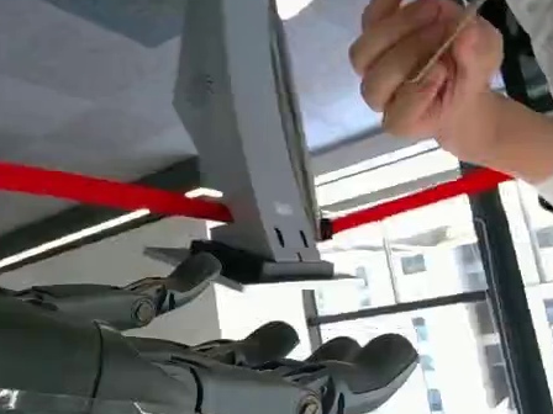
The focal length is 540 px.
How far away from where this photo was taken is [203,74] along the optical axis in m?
1.334

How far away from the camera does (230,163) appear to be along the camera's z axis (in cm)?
126.2

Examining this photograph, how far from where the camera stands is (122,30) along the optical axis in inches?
74.72

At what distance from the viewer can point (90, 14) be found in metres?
1.775

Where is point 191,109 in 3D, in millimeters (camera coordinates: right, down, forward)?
(-214, -248, 1353)

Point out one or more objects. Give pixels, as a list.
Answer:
- card [457, 36]

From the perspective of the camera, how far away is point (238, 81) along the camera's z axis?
1306mm

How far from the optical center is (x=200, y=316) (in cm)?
324.0

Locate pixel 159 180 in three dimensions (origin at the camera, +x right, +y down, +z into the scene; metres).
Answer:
(-0.778, -0.176, 3.557)

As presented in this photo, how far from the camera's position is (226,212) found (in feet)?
4.147

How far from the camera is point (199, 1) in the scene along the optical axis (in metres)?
1.357

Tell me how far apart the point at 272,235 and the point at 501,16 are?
66.0 centimetres
